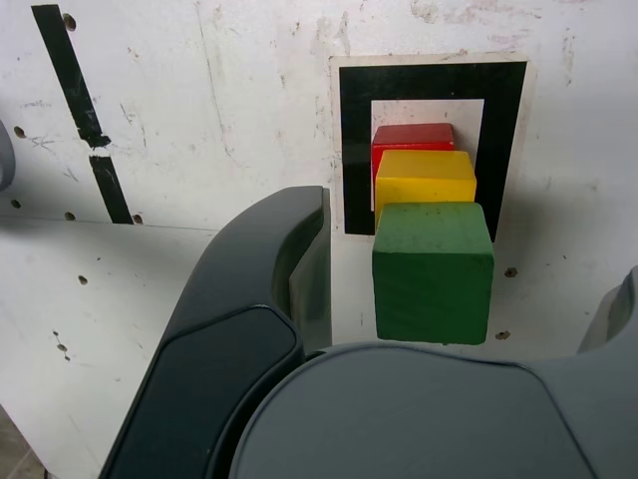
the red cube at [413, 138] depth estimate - 0.200 m
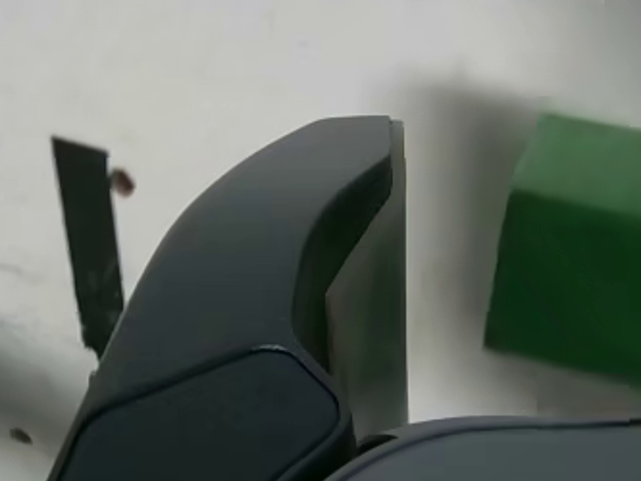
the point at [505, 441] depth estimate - 0.064 m
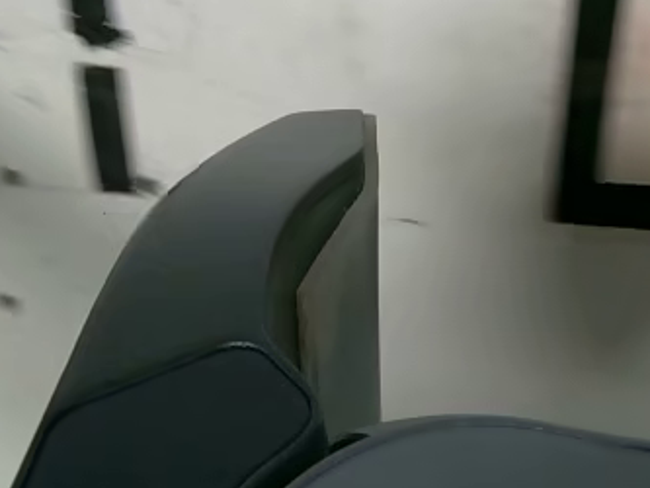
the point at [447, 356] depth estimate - 0.327 m
